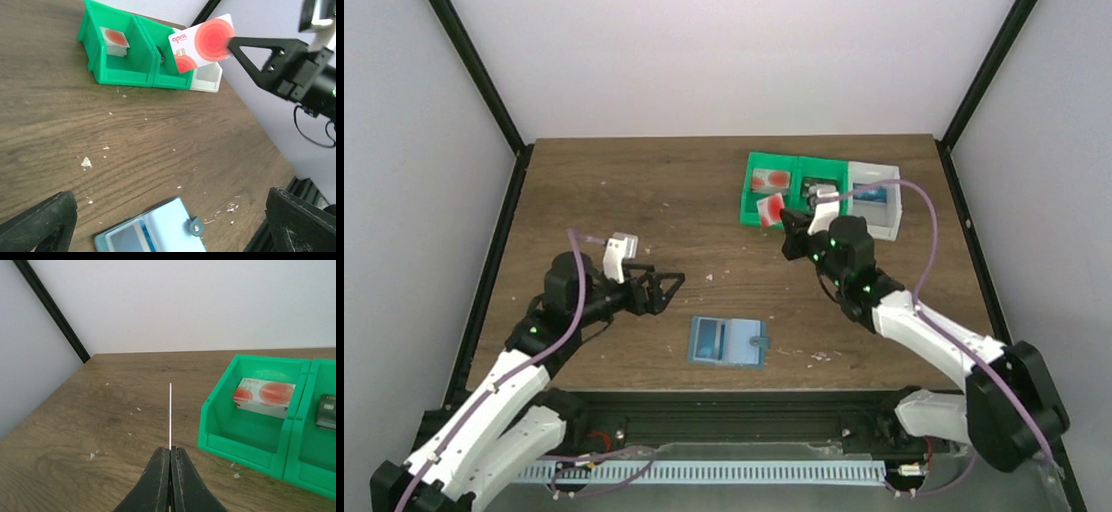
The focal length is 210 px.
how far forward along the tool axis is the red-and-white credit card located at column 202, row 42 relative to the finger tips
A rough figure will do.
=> Only counting the approach direction, the red-and-white credit card located at column 202, row 42 is forward of the fingertip plane by 23 cm.
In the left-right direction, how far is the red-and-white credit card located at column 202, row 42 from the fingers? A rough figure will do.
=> To be in line with the red-and-white credit card located at column 202, row 42, the fingertips should slide 4 cm right.
